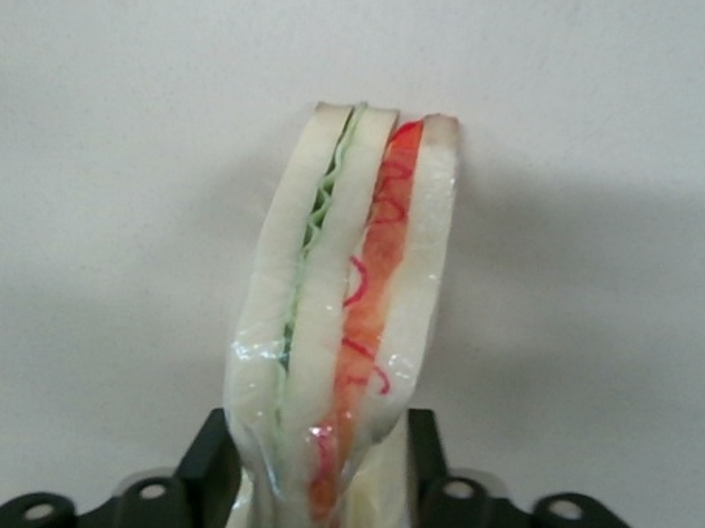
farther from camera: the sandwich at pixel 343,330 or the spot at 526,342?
The spot at 526,342.
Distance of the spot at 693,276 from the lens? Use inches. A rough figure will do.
8 in.
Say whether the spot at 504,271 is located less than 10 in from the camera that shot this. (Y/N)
Y.
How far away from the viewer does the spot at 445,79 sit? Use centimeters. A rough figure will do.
19 cm.
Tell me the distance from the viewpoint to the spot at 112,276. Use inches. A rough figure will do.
9 in.
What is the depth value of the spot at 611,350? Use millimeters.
211 mm.
